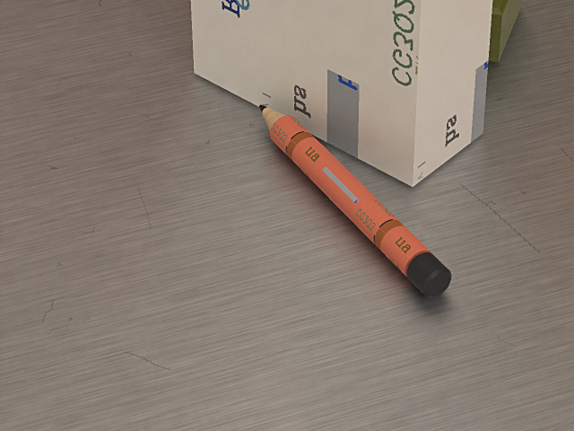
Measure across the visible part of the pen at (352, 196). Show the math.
Real span ~ 1.0 cm
Edges: (341, 208), (364, 185)
Apparent span = sqrt((364 - 341)**2 + (208 - 185)**2) = 33 px
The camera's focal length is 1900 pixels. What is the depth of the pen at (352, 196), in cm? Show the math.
Depth = focal length * real span / apparent span = 1900 * 1.0 / 33 = 57.6 cm
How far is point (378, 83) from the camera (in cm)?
59.5
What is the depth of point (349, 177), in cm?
59.8
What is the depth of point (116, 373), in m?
0.545
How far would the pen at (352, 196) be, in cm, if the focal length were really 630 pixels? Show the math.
Depth = focal length * real span / apparent span = 630 * 1.0 / 33 = 19.1 cm
